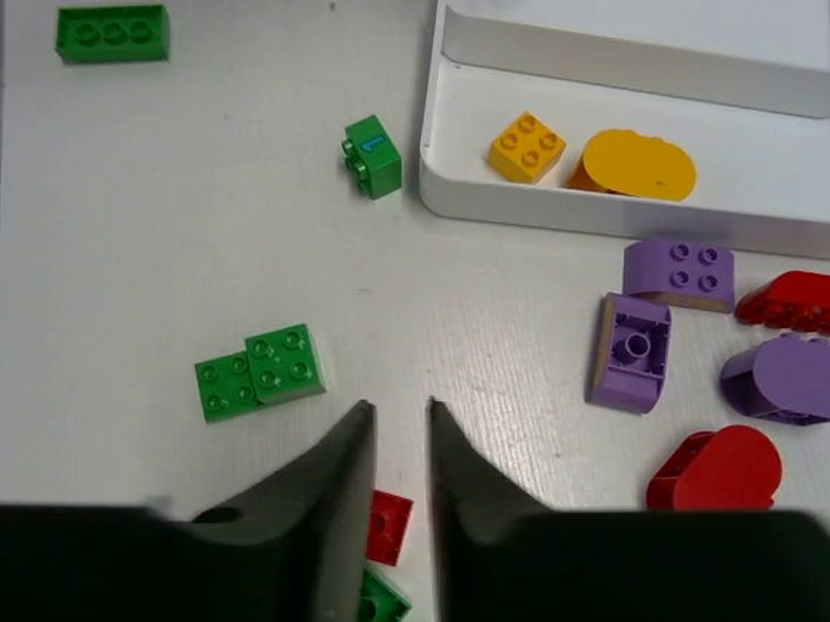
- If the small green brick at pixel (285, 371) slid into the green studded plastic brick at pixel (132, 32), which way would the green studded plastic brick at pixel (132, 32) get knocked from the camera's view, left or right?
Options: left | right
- left
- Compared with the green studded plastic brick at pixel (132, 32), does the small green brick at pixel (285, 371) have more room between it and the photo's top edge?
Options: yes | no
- yes
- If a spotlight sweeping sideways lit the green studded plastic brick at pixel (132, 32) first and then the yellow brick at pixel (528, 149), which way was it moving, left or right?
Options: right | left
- right
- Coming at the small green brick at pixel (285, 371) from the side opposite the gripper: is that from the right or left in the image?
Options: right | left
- left
